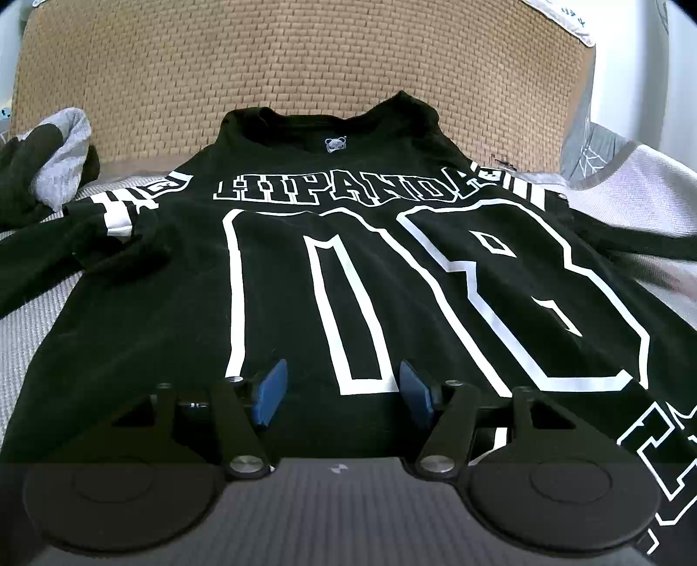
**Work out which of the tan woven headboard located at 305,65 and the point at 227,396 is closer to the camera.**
The point at 227,396

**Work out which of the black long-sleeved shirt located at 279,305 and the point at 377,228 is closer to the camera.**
The black long-sleeved shirt located at 279,305

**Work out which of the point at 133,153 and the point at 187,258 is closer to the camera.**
The point at 187,258

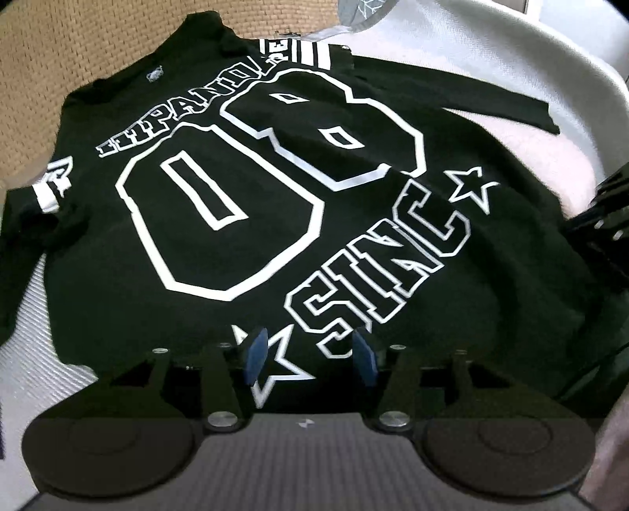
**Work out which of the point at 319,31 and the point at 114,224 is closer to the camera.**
The point at 114,224

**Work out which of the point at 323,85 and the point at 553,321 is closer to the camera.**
The point at 553,321

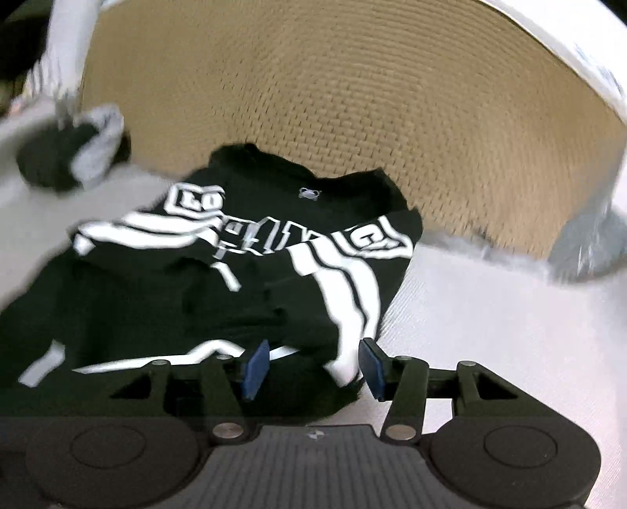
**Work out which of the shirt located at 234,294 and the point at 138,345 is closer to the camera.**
The point at 138,345

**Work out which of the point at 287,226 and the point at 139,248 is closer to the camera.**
The point at 139,248

